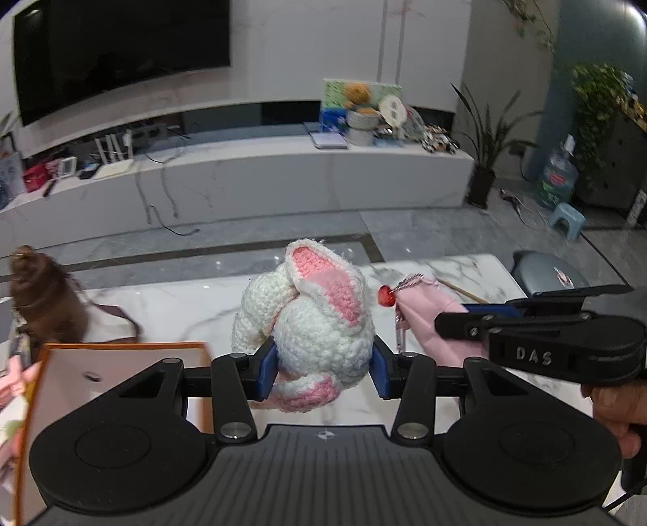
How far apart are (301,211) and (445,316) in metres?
1.259

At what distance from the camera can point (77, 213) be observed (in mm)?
1088

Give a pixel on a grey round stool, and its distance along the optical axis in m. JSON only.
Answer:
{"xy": [546, 275], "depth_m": 0.540}

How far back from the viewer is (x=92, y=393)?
11.57 inches

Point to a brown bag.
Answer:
[45, 300]

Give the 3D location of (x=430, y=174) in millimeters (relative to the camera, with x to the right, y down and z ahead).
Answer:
(521, -478, 1383)

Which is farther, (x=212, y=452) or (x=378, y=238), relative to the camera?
(x=378, y=238)

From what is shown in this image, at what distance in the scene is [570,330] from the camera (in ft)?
0.343

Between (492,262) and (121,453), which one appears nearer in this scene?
(121,453)

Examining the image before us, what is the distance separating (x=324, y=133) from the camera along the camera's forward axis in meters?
1.377

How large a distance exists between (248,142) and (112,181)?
26.27 inches

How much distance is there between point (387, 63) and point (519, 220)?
1.174 meters

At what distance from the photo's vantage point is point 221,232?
4.175ft

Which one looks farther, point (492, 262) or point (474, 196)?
point (474, 196)

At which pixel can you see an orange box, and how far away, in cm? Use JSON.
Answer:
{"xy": [121, 364], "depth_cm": 26.4}

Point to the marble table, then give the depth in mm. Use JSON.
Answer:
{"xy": [194, 308], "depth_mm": 436}

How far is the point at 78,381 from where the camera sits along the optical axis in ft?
0.876

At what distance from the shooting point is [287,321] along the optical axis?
0.125 m

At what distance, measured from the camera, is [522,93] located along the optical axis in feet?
4.387

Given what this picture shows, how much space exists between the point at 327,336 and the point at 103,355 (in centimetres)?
28.1

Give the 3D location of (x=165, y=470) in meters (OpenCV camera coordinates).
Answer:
(-0.031, 0.039, 0.043)
